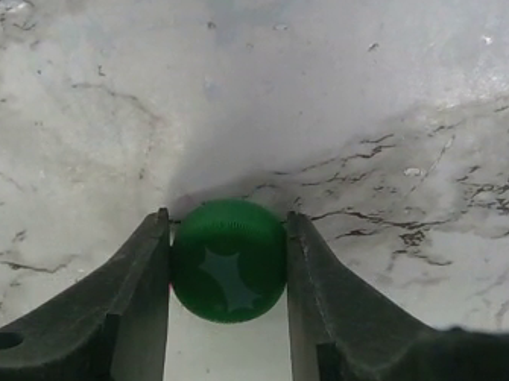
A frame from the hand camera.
What's the distance between the gripper's fingertips and the green bottle? Approx. 9 mm.
